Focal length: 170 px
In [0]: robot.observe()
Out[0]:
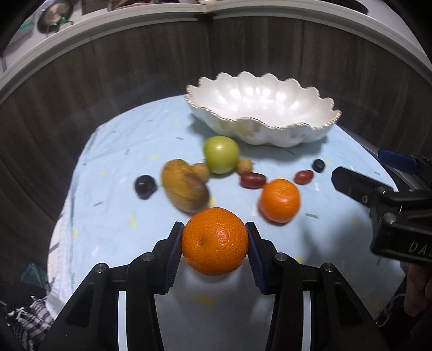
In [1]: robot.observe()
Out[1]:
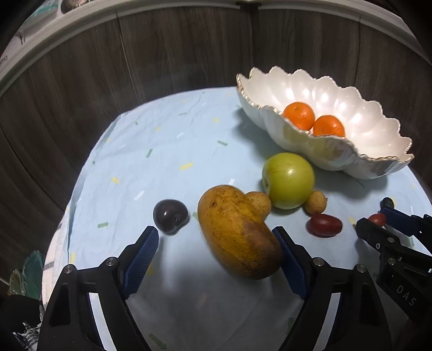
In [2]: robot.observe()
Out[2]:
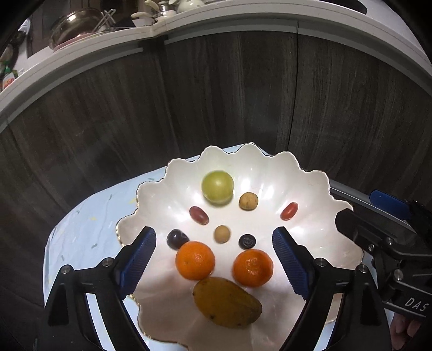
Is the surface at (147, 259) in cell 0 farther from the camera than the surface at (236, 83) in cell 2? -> nope
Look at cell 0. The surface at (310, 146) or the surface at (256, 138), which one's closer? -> the surface at (256, 138)
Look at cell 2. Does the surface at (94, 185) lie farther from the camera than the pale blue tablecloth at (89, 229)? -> yep
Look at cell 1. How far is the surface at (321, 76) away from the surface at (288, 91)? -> 23.0 centimeters
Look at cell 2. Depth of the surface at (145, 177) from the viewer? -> 33.4 centimeters
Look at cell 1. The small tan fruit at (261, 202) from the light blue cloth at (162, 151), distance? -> 14.7 centimeters
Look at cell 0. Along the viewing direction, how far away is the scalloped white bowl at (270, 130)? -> 18.4 centimeters
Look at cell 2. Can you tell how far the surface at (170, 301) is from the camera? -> 14.8 centimeters
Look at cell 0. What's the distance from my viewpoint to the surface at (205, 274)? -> 9.7 centimeters
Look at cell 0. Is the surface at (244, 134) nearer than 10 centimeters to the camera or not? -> nope
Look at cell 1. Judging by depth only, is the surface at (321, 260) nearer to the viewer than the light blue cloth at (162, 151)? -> yep
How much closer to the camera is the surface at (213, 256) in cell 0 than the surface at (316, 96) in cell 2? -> 15.5 centimeters
